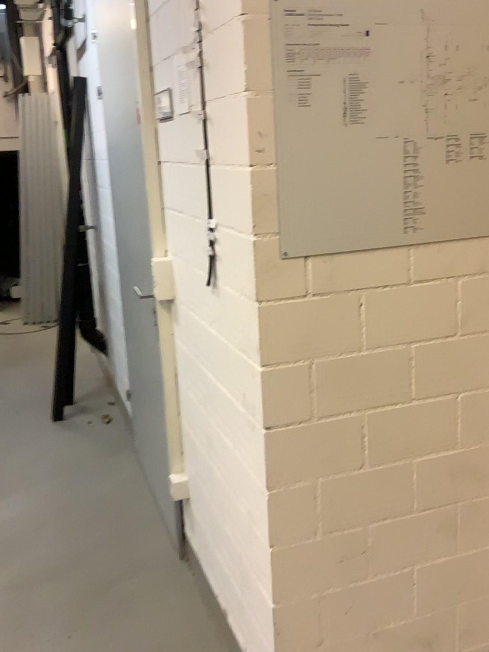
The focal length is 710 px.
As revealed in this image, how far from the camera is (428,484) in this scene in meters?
1.81

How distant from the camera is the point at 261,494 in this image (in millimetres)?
1636

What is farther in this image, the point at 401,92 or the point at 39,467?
the point at 39,467

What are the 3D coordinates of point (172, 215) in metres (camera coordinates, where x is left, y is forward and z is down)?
(0.22, 2.15, -0.34)

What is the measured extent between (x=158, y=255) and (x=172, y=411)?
0.56 m

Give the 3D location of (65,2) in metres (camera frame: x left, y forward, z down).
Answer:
(0.97, 3.76, -1.75)

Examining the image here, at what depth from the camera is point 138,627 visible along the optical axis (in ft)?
7.85

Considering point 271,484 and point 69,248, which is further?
point 69,248

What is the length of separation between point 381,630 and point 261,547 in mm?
442

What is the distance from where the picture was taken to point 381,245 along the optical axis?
1.61 meters

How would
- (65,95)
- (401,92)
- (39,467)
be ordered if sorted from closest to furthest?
(401,92) → (39,467) → (65,95)

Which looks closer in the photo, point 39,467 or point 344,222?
point 344,222

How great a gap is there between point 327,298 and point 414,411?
0.39 meters

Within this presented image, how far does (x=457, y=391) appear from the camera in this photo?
1776mm

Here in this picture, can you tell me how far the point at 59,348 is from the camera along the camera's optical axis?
4221mm

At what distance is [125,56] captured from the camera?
2.62 metres

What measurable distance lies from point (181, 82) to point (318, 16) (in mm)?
553

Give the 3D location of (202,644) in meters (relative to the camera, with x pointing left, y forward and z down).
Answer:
(0.13, 2.29, 1.00)

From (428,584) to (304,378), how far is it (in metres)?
0.70

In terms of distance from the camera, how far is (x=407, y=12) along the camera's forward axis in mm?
1494

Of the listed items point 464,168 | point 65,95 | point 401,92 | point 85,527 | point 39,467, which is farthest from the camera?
point 65,95

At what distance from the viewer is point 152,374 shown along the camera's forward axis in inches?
104

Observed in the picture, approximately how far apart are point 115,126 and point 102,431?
6.08ft
